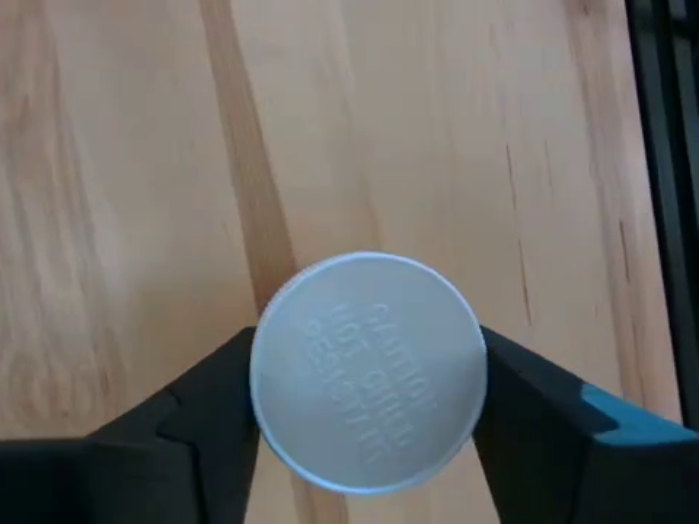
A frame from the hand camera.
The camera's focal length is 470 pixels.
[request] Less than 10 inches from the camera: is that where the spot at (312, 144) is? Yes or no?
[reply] Yes
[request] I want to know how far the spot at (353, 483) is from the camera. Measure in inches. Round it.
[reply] 3 inches
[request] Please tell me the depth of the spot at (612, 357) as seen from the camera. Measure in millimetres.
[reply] 175 millimetres
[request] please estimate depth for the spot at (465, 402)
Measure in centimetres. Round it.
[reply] 9 centimetres
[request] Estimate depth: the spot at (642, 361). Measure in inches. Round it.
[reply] 7 inches
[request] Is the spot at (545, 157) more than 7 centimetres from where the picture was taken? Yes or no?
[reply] Yes
